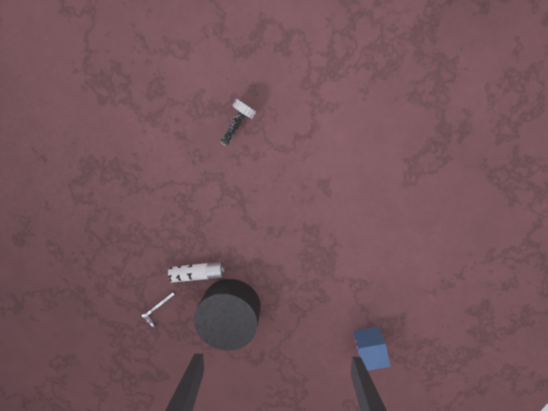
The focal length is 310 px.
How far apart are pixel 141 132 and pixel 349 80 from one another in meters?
0.18

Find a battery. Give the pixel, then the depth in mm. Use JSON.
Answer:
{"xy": [196, 272], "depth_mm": 286}

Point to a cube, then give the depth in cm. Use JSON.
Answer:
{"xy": [371, 348], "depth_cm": 28.1}

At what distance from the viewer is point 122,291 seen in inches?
12.29

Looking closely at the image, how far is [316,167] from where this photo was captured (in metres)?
0.27

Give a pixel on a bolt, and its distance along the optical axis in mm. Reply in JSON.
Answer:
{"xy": [237, 120], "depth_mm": 252}

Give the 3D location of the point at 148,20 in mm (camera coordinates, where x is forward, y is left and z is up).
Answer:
(250, 100, 147)

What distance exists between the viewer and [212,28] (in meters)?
0.25

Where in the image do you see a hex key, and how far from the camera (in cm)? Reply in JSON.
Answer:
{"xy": [156, 307], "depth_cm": 31.0}

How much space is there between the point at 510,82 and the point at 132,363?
435mm

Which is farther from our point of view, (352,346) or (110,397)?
(110,397)

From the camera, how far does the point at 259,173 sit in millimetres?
274

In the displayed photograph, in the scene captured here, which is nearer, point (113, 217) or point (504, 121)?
point (504, 121)

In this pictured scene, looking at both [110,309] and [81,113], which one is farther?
[110,309]

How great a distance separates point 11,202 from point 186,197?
17.1 cm

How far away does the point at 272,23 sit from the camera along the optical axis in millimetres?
244

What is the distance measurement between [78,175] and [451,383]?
41.2 centimetres

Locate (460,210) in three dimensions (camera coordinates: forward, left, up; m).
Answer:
(0.270, -0.161, -0.004)

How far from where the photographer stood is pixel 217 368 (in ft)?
1.07

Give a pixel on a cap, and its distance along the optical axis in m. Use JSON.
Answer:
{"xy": [227, 314], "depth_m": 0.278}

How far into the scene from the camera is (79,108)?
271 millimetres

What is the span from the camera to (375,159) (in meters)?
0.26
